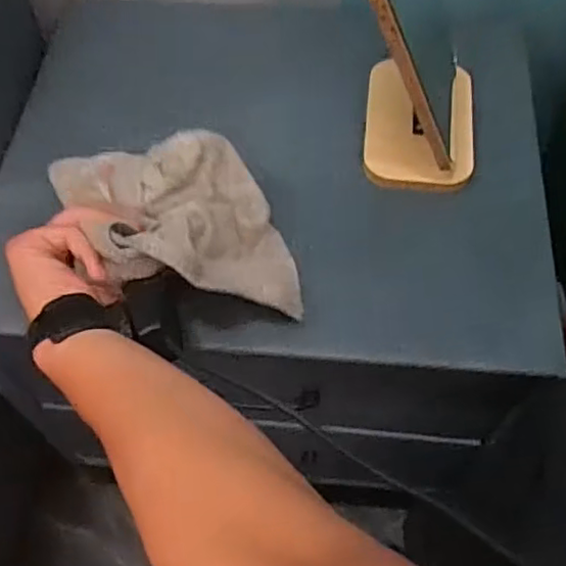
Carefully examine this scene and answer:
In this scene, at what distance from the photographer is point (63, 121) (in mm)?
614

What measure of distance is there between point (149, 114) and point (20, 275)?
10.12 inches

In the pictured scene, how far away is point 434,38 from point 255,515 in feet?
1.603

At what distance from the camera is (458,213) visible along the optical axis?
1.926 ft

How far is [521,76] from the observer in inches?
24.53

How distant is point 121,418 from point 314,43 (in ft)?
1.414

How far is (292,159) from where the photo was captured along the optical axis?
0.637m

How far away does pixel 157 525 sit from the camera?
289mm

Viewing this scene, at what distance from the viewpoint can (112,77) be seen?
627 millimetres

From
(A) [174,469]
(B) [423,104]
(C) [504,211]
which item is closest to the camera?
(A) [174,469]

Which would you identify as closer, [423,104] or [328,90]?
[423,104]

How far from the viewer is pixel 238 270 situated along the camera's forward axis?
491 millimetres

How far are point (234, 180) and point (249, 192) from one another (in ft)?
0.050

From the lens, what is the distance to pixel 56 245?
0.454m

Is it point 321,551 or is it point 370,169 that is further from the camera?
point 370,169

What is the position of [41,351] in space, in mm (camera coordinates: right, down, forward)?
(-149, 43, 408)

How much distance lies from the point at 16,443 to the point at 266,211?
478 mm

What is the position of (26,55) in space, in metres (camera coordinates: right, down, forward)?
(-0.244, -0.215, 0.647)

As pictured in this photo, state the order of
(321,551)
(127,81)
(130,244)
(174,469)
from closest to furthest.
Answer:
(321,551)
(174,469)
(130,244)
(127,81)

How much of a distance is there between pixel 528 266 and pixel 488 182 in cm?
9.8

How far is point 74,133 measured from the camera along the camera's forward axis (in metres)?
0.617

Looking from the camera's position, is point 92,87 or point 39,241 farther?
point 92,87

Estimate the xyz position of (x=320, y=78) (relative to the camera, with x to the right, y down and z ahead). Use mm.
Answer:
(36, -193, 637)
